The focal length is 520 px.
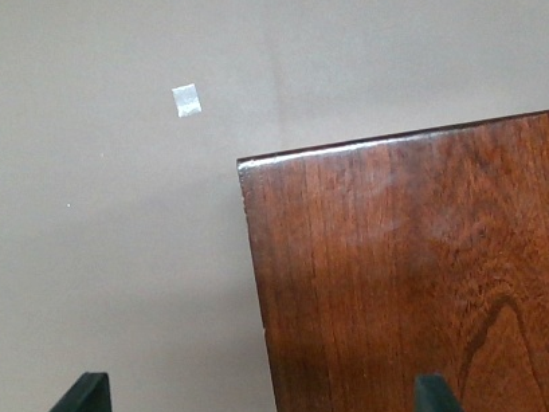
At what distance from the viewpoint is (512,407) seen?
338 millimetres

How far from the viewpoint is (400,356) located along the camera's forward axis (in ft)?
1.102

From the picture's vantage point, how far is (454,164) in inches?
12.93

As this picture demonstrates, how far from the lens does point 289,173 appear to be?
0.329 meters

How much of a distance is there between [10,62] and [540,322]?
1.749 feet

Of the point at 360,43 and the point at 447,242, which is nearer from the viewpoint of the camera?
the point at 447,242

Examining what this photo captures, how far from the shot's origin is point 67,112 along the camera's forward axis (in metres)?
0.533

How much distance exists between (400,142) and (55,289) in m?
0.399

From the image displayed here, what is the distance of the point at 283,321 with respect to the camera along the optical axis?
0.334 metres

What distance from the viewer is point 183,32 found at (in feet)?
1.733

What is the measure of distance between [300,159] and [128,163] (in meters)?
0.266

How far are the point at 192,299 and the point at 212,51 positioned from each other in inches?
10.09

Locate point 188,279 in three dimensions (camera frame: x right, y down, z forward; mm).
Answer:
(-90, 78, 542)

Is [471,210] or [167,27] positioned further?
[167,27]

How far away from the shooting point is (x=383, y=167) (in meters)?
0.328

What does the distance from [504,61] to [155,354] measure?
0.470 metres

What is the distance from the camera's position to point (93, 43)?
529 millimetres

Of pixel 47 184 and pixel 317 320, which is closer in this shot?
pixel 317 320

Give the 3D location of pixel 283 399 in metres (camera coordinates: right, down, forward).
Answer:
(0.006, 0.128, 0.339)

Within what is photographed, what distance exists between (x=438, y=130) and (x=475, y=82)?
239 millimetres

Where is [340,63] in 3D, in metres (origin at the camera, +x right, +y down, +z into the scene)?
(0.066, -0.143, 0.531)
